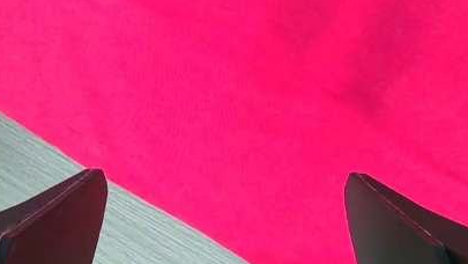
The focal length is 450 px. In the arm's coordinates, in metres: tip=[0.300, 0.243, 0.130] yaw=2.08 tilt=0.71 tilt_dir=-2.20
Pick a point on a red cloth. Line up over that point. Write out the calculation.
Red cloth: pixel (235, 29)
Going straight down, the gripper lands at: (293, 115)
Gap right in the picture ≈ -0.034 m
Gap up in the picture ≈ 0.045 m
Picture right, in the arm's axes = (cos(yaw), sin(yaw)) = (cos(2.08), sin(2.08)) = (-0.487, 0.873)
Picture up, in the arm's axes = (-sin(yaw), cos(yaw)) = (-0.873, -0.487)
Move = gap right · picture right + gap up · picture up = -0.034 · (-0.487, 0.873) + 0.045 · (-0.873, -0.487) = (-0.023, -0.052) m
Goal = tip + move = (0.300, 0.243) + (-0.023, -0.052) = (0.277, 0.191) m
Length of the move = √((-0.023)² + (-0.052)²) = 0.057 m
Already lined up (within 0.02 m)? 0.057 ≥ 0.02, so no
